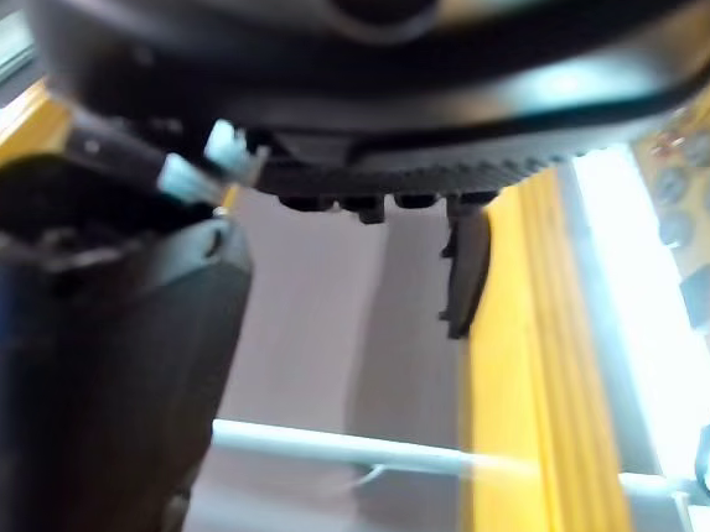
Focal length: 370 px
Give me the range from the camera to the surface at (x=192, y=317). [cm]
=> Maybe 6.7 cm.
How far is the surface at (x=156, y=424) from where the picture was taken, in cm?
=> Looks like 6.9 cm.
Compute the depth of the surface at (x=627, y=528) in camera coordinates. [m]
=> 0.230 m.
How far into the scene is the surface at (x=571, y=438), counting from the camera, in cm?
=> Roughly 25.2 cm from the viewpoint.
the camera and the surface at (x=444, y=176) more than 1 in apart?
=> yes
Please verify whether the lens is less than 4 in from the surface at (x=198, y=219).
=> yes
